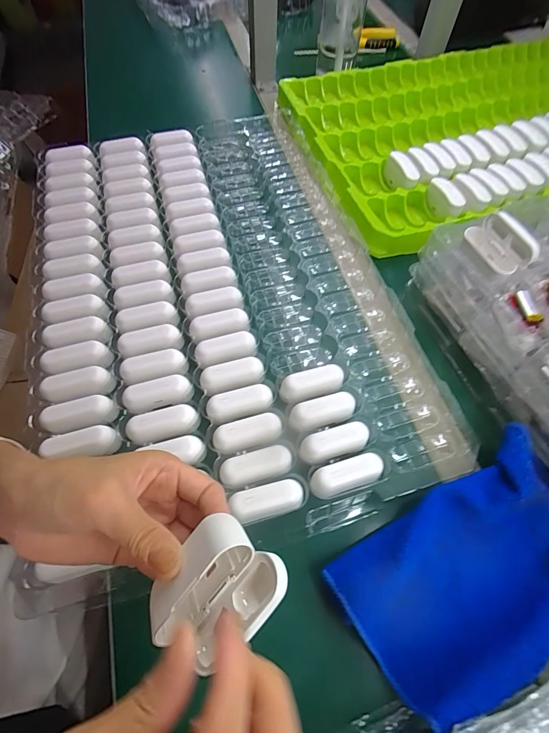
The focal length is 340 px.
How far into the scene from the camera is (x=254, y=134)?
551 millimetres

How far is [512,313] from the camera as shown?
32.2 cm

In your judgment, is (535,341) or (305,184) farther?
(305,184)

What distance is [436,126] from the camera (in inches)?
22.13

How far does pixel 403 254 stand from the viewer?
445 millimetres

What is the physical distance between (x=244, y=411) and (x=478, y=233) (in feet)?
0.994

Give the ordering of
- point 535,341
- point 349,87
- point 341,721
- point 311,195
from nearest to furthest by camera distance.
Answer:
point 341,721, point 535,341, point 311,195, point 349,87

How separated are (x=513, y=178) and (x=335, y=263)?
29.2 cm

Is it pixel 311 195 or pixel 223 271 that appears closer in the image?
pixel 223 271

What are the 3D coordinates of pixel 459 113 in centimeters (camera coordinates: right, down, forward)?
(30.4, -41.5, 55.6)

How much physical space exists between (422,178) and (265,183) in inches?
8.65

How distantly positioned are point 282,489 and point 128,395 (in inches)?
6.59

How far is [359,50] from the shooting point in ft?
2.253

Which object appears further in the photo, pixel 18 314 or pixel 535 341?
pixel 18 314

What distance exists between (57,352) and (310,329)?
0.266 metres

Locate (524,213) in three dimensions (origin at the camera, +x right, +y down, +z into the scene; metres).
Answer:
(0.290, -0.177, 0.394)

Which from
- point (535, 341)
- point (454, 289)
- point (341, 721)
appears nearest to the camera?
point (341, 721)

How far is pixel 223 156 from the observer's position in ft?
1.712

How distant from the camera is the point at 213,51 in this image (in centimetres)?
78.4

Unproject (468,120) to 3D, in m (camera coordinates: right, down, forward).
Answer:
(0.326, -0.412, 0.569)

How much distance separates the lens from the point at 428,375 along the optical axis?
34.5 cm

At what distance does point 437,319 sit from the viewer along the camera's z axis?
0.388 m

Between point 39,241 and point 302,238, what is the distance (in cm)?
32.4
